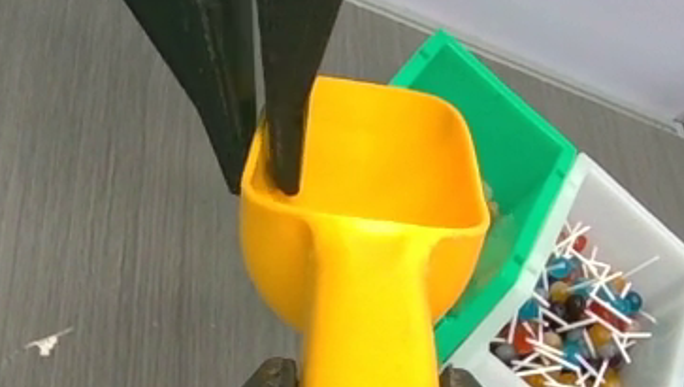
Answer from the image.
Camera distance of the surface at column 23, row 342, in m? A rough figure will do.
Around 0.37m.

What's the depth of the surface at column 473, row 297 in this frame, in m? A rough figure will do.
Around 0.43m.

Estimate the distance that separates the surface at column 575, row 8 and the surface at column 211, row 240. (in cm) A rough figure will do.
Around 45cm.

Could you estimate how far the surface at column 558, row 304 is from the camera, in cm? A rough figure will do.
Around 50cm.

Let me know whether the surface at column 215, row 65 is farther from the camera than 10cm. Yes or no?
Yes.

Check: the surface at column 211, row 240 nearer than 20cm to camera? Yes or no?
No.

